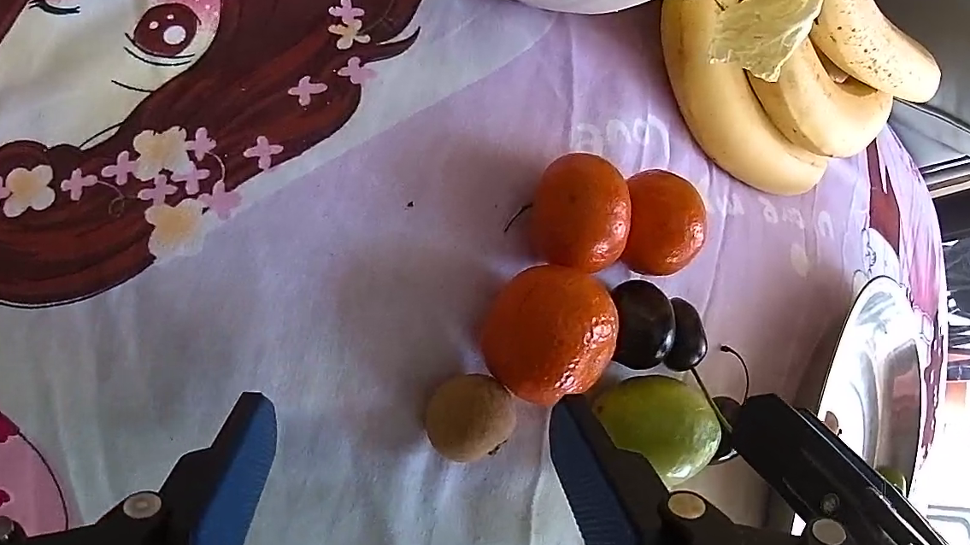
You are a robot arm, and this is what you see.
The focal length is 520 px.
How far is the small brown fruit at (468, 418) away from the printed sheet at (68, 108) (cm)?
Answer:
14.7cm
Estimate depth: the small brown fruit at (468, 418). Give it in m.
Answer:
0.137m
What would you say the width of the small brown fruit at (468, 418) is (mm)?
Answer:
25mm
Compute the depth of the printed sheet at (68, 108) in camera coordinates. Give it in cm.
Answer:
12.6cm
